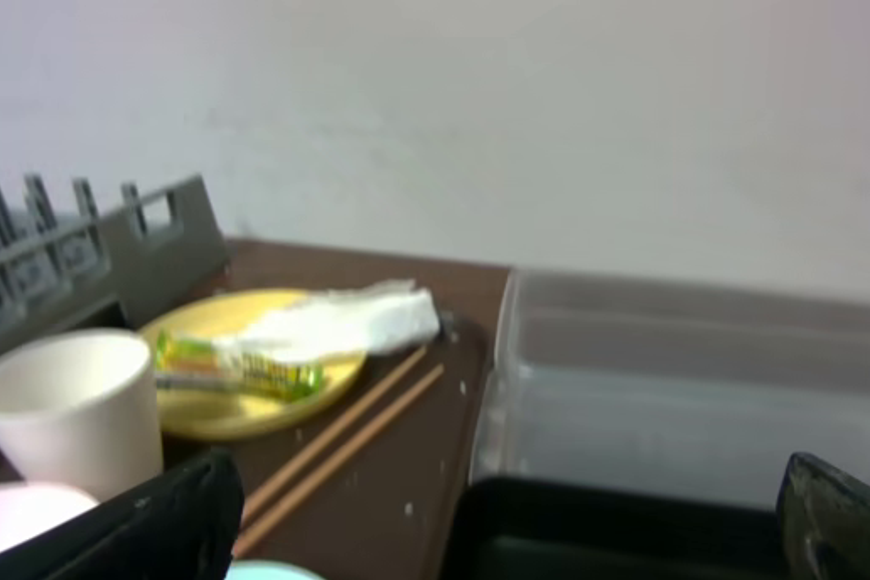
Give the sideways direction in the photo in which the yellow plate at 201,415 must be moved to align with the gripper.
1) left
2) right
2

Horizontally in the image, which side of the gripper is the small white cup at 59,368 on?
1) left
2) right
1

Would the gripper fingertips overshoot the small white cup at 59,368 given a forward move of 40 cm?
1) No
2) Yes
2

